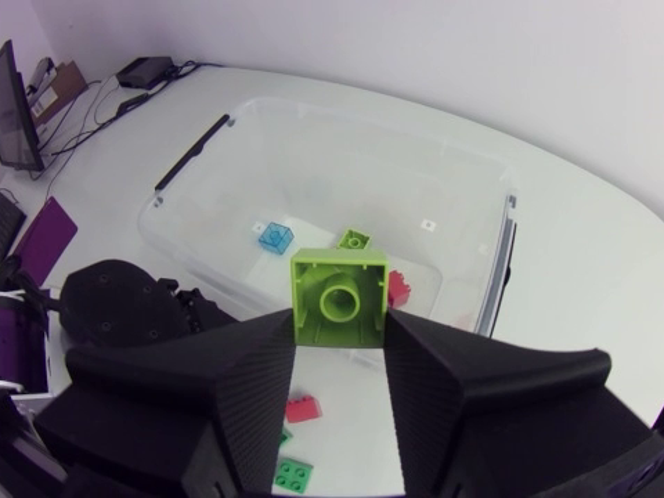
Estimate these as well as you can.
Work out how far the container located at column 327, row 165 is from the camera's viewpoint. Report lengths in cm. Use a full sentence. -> From the lens, the container located at column 327, row 165 is about 32.4 cm away.
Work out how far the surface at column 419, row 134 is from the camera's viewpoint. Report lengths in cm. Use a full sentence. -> From the lens, the surface at column 419, row 134 is about 24.7 cm away.
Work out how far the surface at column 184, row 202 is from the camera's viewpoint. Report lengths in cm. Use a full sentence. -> From the lens, the surface at column 184, row 202 is about 27.4 cm away.
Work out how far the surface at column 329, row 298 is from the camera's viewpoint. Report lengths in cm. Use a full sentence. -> From the lens, the surface at column 329, row 298 is about 10.4 cm away.
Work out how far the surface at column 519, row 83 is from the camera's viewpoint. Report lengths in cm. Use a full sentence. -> From the lens, the surface at column 519, row 83 is about 40.5 cm away.
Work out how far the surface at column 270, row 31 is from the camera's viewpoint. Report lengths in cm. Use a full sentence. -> From the lens, the surface at column 270, row 31 is about 56.9 cm away.
